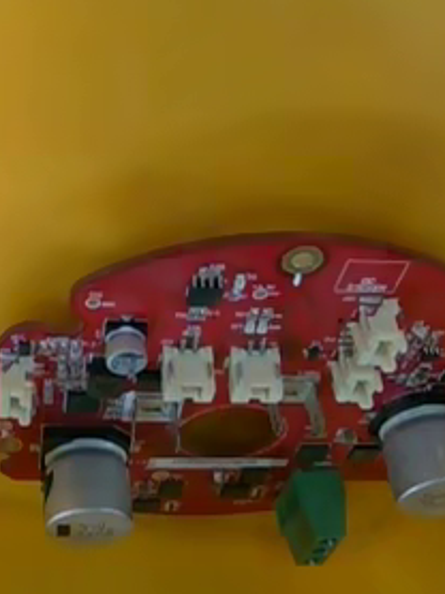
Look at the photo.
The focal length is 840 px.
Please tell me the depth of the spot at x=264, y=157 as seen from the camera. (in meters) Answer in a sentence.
From where the picture was taken, the spot at x=264, y=157 is about 0.129 m away.
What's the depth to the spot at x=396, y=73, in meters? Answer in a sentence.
In this image, the depth of the spot at x=396, y=73 is roughly 0.124 m.
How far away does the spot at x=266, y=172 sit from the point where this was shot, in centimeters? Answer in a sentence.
From the viewpoint of this photo, the spot at x=266, y=172 is 13.1 cm away.
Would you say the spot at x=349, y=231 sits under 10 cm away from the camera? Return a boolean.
false
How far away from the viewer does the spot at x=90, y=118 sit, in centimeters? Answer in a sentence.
The spot at x=90, y=118 sits 11.9 cm from the camera.
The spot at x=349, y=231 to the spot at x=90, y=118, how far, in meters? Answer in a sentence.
The spot at x=349, y=231 and the spot at x=90, y=118 are 0.048 m apart.
